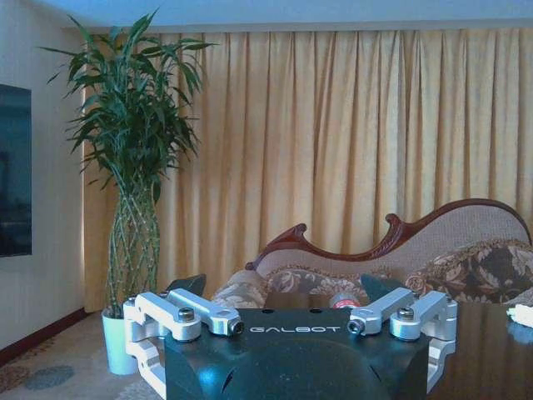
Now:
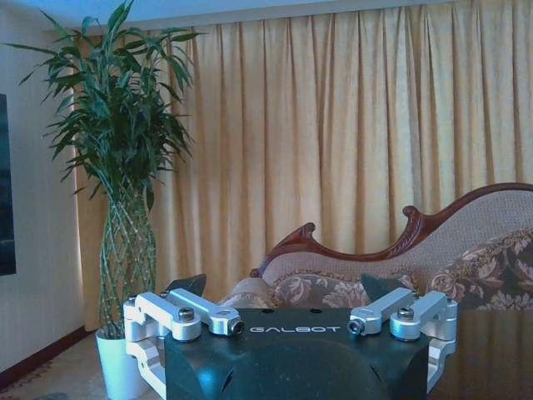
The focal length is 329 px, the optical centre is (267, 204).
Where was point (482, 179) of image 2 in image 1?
[459, 193]
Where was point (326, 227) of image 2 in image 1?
[316, 228]
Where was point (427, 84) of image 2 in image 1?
[416, 103]
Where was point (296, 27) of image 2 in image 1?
[299, 41]
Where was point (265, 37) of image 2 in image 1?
[270, 49]
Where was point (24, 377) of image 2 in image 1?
[30, 350]
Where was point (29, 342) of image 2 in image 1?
[35, 319]
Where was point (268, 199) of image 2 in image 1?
[264, 199]
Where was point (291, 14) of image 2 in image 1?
[298, 29]
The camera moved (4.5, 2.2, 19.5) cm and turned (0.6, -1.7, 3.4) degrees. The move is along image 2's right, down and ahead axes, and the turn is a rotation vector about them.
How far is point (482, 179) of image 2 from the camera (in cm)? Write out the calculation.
Same point in image 1: (459, 193)
Lens distortion: small
Without the rotation = (459, 193) rotated by (-0.6, 1.7, -3.4) degrees = (471, 184)
Disparity in x = 471 - 482 = -11 px
Pixels from centre = 471 - 267 = 204 px
Depth = (focal length · move right - pixels from centre · move ahead) / disparity = (329 · 4.5 - 204 · 19.5) / (-11) = (1480.5 - 3978) / (-11) = -2497.5 / (-11) = 227.0 cm
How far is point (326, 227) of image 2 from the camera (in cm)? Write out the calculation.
Same point in image 1: (316, 228)
Lens distortion: small
Without the rotation = (316, 228) rotated by (-0.6, 1.7, -3.4) degrees = (328, 228)
Disparity in x = 328 - 326 = 2 px, too small to triangulate
Estimated depth ≈ 239.8 cm
